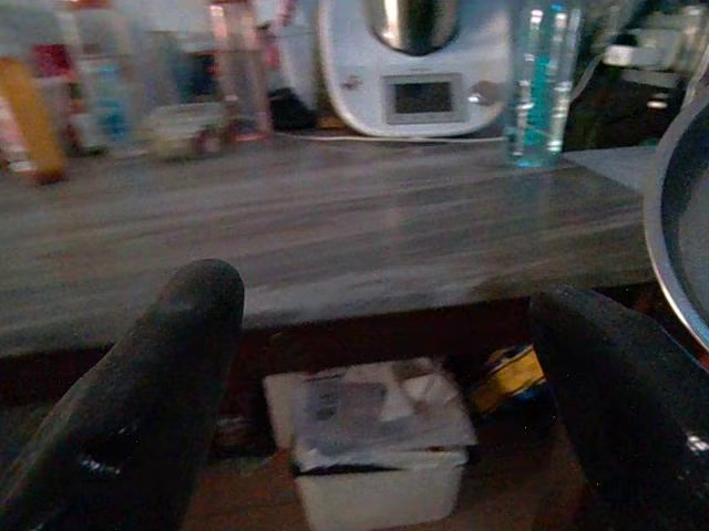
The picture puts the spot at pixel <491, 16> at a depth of 0.698 m.
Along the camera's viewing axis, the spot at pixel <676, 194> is 0.209 m out.
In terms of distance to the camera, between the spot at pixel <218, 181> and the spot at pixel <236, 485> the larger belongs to the spot at pixel <236, 485>.
